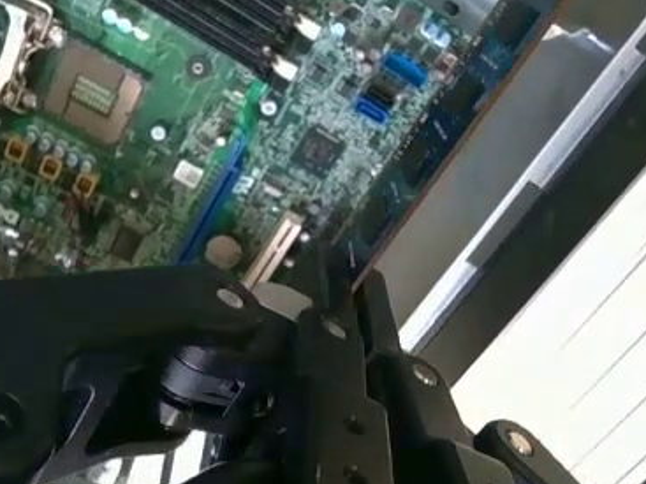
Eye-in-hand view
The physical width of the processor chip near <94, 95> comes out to 40 millimetres.
